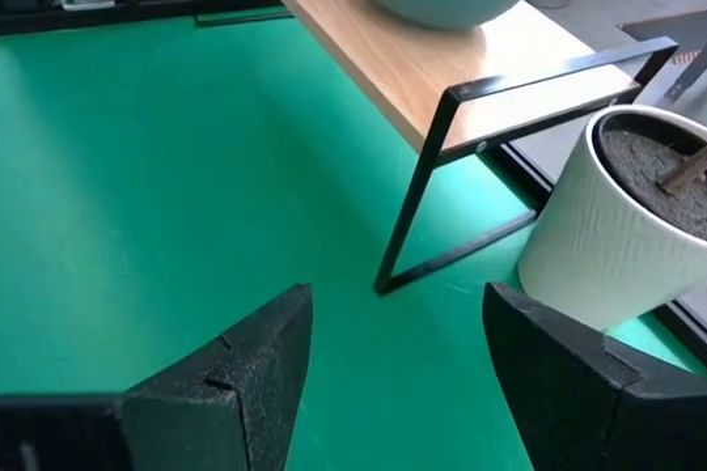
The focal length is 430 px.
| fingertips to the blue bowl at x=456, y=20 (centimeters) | 22.7 |
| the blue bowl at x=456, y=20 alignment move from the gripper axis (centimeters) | right: 4.5, up: 9.0 |
